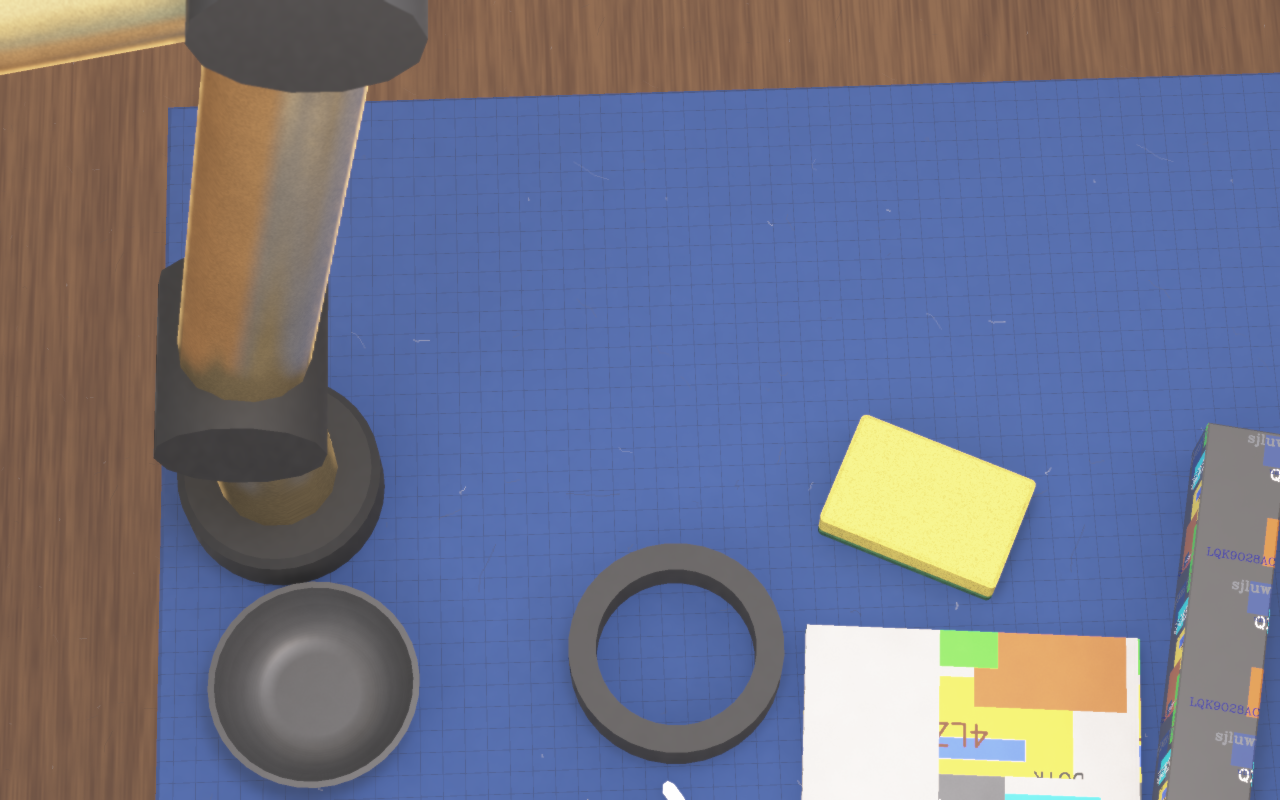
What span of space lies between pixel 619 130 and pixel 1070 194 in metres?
0.231

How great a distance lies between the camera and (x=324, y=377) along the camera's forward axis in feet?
4.304

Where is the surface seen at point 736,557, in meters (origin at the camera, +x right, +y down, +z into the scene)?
(0.047, 0.076, 1.472)

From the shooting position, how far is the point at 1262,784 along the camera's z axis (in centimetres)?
143.5

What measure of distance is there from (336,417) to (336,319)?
73 mm

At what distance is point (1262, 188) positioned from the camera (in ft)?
5.044

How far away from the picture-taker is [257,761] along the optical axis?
1.418m

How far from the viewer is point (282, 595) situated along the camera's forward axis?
1440mm

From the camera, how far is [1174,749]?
4.569ft

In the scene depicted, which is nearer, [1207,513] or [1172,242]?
[1207,513]

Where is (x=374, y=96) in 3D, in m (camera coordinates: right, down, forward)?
(-0.223, -0.255, 2.547)

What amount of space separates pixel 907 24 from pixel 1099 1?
0.165m

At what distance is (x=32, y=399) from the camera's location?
2.457 metres

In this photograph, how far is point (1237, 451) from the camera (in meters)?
1.441

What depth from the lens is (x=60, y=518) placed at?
242.3 cm

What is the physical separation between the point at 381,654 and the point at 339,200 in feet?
1.274

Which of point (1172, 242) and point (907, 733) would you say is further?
point (1172, 242)

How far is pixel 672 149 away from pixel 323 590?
293 millimetres

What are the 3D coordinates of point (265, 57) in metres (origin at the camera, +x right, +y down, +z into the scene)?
(-0.116, -0.106, 0.940)

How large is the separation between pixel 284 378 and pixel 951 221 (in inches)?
16.36
